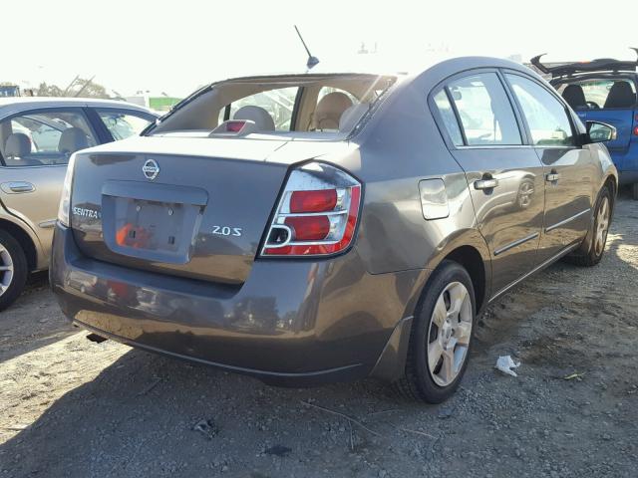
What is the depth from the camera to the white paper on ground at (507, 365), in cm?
327.5
